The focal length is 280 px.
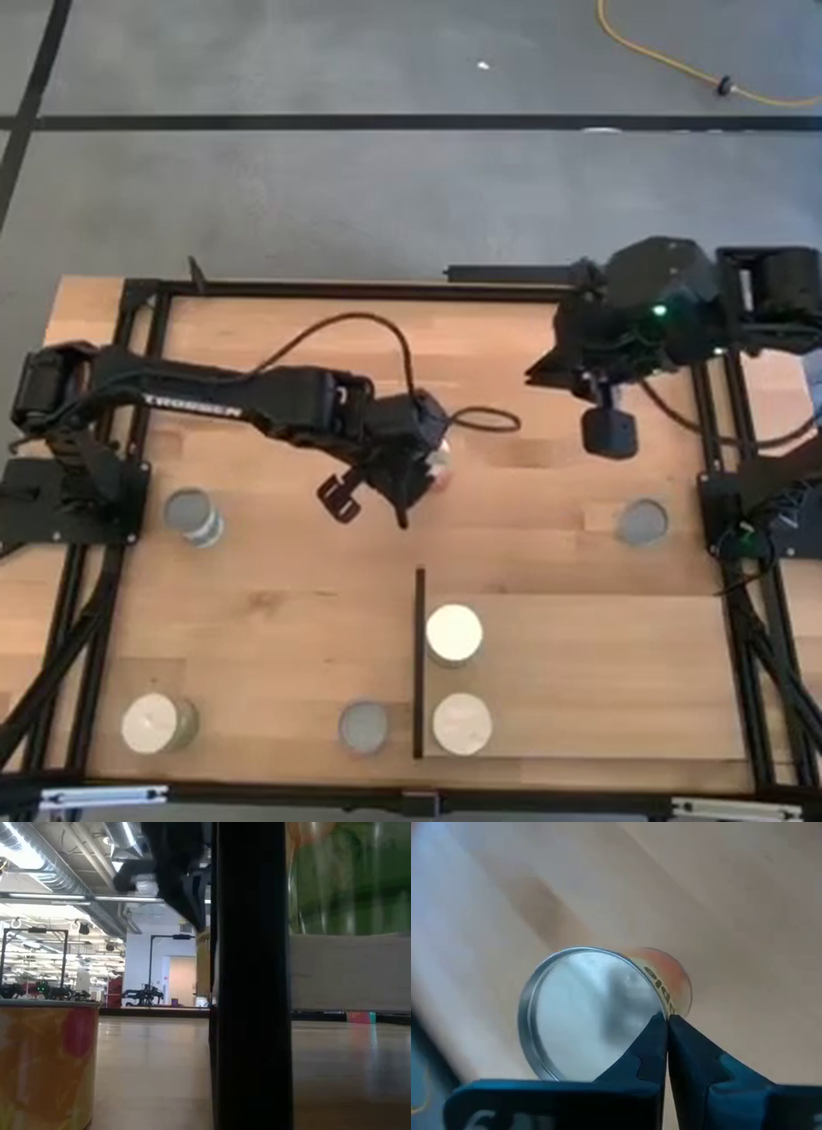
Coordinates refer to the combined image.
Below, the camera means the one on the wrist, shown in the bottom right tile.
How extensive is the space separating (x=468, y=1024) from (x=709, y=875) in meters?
0.341

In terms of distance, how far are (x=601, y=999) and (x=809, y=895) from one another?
0.575 feet

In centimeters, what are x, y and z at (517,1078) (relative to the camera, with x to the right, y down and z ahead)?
(-12.0, 12.5, 34.7)

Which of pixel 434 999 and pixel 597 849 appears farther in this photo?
pixel 434 999

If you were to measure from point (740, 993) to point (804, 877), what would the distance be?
98mm

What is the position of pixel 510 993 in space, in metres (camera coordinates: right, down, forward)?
(-0.124, 0.020, 0.335)

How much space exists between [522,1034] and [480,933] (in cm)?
26.2

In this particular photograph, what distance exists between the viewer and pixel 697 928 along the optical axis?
0.753 feet

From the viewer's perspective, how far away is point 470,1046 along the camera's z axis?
379 mm

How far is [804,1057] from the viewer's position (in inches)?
7.97

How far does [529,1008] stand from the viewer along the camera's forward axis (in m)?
0.128

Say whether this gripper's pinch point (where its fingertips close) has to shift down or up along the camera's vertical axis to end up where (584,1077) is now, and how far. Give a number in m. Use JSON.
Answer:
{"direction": "down", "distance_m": 0.026}

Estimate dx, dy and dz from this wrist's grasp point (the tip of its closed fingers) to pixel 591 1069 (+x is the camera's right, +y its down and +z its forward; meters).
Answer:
(-0.030, 0.022, 0.018)

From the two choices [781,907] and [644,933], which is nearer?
[781,907]

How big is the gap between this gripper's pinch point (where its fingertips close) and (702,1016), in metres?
0.141

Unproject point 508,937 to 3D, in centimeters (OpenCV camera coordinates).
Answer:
(-12.2, -4.3, 32.7)

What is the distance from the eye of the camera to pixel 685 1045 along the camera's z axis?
0.251 feet

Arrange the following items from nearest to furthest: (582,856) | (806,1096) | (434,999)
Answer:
(806,1096)
(582,856)
(434,999)

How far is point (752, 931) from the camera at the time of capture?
21.0 cm

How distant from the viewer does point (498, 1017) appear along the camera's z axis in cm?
34.9

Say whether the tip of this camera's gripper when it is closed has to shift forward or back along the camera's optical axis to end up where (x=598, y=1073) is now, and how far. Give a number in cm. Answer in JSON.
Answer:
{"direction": "forward", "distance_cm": 1.8}

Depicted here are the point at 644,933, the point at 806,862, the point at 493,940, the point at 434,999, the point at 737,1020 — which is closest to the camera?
the point at 806,862

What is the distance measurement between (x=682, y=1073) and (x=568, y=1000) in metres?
0.066

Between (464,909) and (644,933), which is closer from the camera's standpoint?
(644,933)

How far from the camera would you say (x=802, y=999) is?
19.9 centimetres

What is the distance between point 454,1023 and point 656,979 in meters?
0.363

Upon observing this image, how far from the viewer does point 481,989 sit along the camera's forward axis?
0.356 meters
